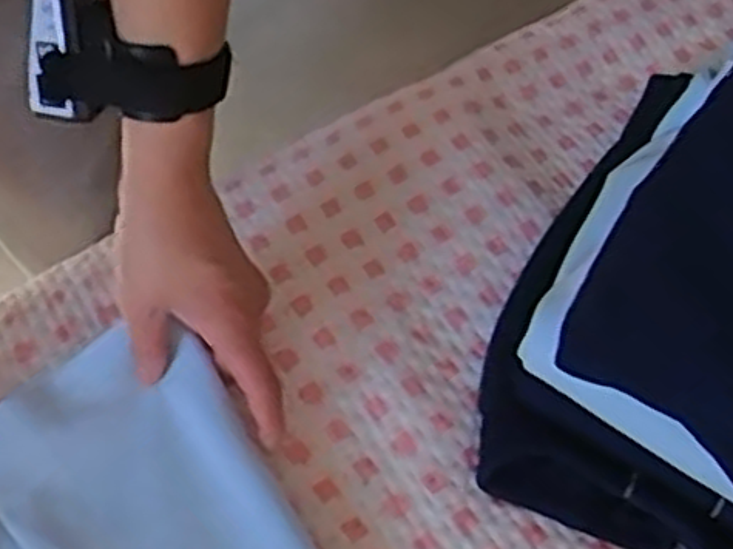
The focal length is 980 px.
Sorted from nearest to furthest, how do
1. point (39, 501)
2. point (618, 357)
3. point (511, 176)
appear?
1. point (618, 357)
2. point (39, 501)
3. point (511, 176)

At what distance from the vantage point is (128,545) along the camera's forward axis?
0.485m

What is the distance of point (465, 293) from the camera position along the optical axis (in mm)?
573

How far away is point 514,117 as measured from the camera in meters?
0.657

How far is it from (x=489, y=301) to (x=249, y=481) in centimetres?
17.3

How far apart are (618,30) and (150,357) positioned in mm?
412

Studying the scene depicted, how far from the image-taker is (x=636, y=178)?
520 millimetres

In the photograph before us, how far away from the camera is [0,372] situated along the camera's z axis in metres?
0.559

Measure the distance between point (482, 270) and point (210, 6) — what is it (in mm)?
229

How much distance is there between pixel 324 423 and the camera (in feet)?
1.746

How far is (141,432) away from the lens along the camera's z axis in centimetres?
50.6

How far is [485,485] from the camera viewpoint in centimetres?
50.1

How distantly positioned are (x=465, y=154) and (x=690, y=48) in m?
0.202

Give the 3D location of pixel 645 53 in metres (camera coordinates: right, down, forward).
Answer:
(0.201, -0.159, 0.688)

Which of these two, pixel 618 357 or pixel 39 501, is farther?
pixel 39 501

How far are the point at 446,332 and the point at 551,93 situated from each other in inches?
8.32

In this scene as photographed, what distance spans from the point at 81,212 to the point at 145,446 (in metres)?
0.184

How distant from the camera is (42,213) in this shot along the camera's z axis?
0.624 meters

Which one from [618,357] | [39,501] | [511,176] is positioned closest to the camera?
[618,357]

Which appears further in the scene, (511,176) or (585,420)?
(511,176)

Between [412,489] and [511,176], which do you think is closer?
[412,489]

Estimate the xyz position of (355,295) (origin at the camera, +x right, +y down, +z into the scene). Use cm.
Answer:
(-0.5, 1.2, 57.3)

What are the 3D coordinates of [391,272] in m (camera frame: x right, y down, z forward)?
(0.016, -0.001, 0.580)
